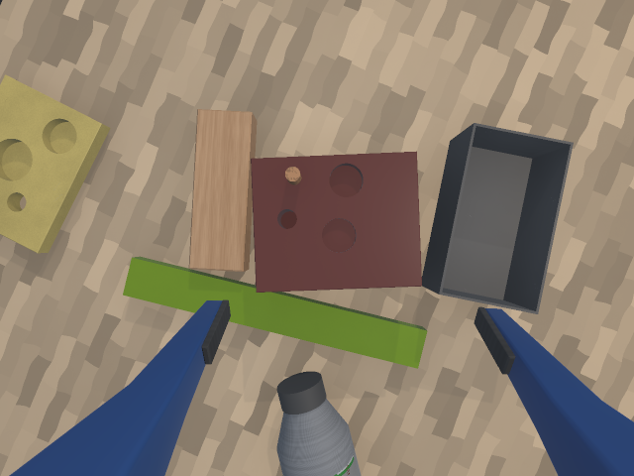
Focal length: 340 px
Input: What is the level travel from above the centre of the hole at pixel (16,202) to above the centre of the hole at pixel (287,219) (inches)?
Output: 7.6 inches.
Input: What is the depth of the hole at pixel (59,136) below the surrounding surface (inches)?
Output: 0.3 inches.
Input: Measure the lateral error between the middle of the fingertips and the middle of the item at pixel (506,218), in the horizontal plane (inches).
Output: 4.2 inches.
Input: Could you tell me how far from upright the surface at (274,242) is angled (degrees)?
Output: 90 deg.
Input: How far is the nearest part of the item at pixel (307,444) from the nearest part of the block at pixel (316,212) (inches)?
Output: 2.3 inches.
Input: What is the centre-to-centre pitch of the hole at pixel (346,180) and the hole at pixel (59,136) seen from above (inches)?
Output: 7.9 inches.
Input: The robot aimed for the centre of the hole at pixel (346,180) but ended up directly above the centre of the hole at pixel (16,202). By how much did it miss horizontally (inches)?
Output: 8.9 inches.
